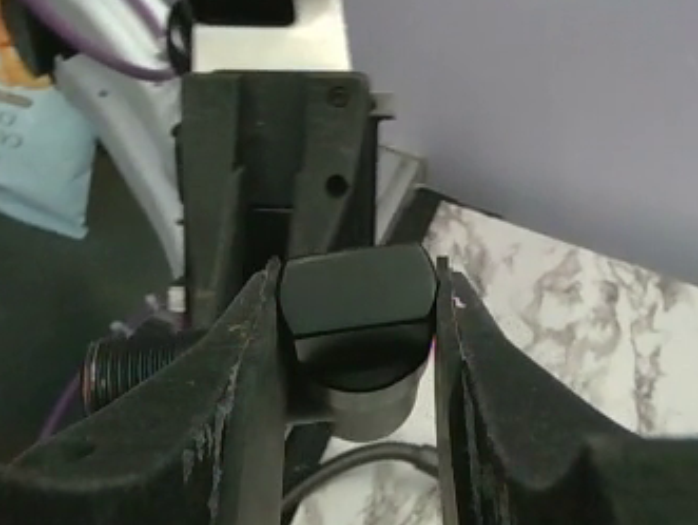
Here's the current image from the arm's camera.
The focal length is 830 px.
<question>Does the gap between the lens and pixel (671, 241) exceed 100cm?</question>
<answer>Nope.</answer>
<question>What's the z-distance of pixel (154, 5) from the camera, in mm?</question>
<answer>Around 514mm.</answer>
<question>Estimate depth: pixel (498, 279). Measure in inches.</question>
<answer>It's about 29.6in away.</answer>
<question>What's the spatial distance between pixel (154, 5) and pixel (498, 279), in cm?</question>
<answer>I get 39.3cm.</answer>
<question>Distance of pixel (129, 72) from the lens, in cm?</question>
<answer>46.5cm from the camera.</answer>
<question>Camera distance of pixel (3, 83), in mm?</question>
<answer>Looks like 726mm.</answer>
